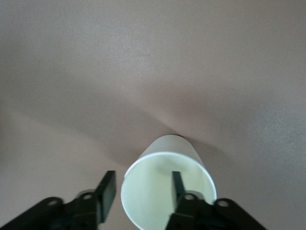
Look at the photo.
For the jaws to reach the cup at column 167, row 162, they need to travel 0.026 m right, 0.000 m up and 0.065 m forward.
